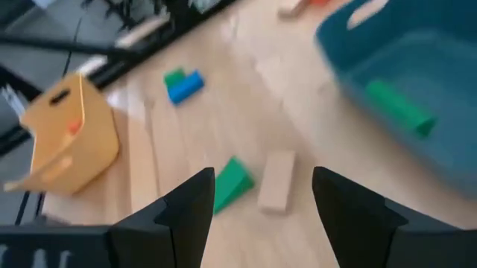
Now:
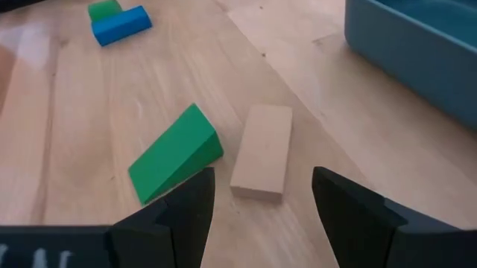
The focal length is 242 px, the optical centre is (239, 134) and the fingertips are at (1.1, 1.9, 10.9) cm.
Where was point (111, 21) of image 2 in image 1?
[179, 87]
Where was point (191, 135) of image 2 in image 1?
[233, 177]
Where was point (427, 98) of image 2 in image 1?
[392, 138]
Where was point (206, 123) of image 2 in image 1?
[241, 169]
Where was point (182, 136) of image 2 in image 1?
[228, 177]
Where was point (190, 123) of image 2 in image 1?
[232, 169]
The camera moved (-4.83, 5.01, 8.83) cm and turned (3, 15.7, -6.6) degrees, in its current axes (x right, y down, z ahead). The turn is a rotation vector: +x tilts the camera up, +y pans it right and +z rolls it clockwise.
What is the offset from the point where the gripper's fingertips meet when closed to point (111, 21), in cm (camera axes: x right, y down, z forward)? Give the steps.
In image 1: (179, 87)
Lens distortion: small
With the camera's turn undone = (179, 87) rotated by (-3, -15.7, 6.6) degrees = (109, 84)
Disparity in y = 84 − 21 = 63 px
Pixels from centre = 84 − 134 = -50 px
Depth = (focal length × move down − pixels from centre × move ahead) / disparity = (242 × 5.01 − (-50) × 8.83) / 63 = (1212.42 − (-441.5)) / 63 = 1653.92 / 63 = 26.3 cm
Right of the camera ≈ -14.2 cm
Down from the camera ≈ -12.4 cm
From the fingertips = (right, down, depth) − fingertips = (-14.2, -12.4, 26.3) − (1.1, 1.9, 10.9) = (-15.3, -14.3, 15.4) cm
Between the fingers? no
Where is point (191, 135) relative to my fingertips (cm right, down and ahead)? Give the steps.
In image 1: (233, 177)
Lens distortion: small
With the camera's turn undone = (233, 177) rotated by (-3, -15.7, 6.6) degrees = (158, 188)
Disparity in y = 188 − 135 = 53 px
Pixels from centre = 188 − 134 = 54 px
Depth = (focal length × move down − pixels from centre × move ahead) / disparity = (242 × 5.01 − 54 × 8.83) / 53 = (1212.42 − 476.82) / 53 = 735.6 / 53 = 13.9 cm
Right of the camera = (x − centre x) × depth / focal length = (191 − 239) × 13.9 / 242 = -2.8 cm
Down from the camera = (y − centre y) × depth / focal length = (135 − 134) × 13.9 / 242 = 0.1 cm
From the fingertips = (right, down, depth) − fingertips = (-2.8, 0.1, 13.9) − (1.1, 1.9, 10.9) = (-3.9, -1.8, 3.0) cm
Between the fingers? no
